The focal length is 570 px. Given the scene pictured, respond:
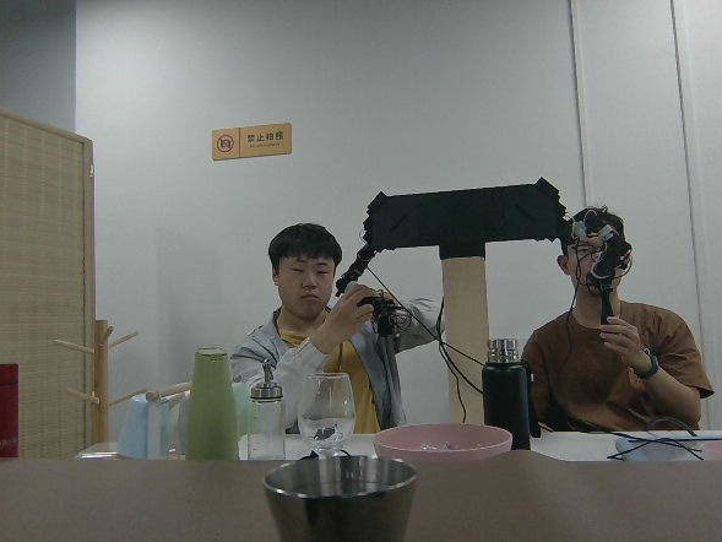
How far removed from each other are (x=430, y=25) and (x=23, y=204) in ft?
6.228

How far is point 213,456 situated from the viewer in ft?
2.454

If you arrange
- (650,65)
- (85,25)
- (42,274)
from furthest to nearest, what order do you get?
(85,25) > (650,65) > (42,274)

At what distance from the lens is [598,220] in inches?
49.29

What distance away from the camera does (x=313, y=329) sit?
160.2 cm

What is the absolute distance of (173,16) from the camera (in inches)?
114.29

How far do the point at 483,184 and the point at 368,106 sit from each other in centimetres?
65.6

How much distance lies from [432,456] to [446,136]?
6.905 feet

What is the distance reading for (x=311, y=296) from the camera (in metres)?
1.542

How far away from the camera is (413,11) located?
2697 millimetres

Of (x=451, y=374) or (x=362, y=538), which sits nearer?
(x=362, y=538)

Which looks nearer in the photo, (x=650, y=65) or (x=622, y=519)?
(x=622, y=519)

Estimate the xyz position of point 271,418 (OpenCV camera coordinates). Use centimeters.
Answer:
(-14.2, 23.5, 90.4)

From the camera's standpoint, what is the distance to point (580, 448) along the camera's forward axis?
1.105 meters

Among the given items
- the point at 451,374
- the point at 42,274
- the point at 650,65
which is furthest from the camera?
the point at 650,65

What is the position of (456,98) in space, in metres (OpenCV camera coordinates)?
(0.438, -0.790, 2.623)

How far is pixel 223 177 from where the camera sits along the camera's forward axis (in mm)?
2771

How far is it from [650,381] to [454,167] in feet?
4.637

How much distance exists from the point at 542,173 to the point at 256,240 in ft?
4.405

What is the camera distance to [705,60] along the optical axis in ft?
8.045

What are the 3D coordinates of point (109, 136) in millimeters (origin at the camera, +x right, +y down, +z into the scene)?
(-1272, -680, 2896)

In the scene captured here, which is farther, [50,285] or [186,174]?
[186,174]

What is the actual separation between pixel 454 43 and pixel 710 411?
1940 millimetres
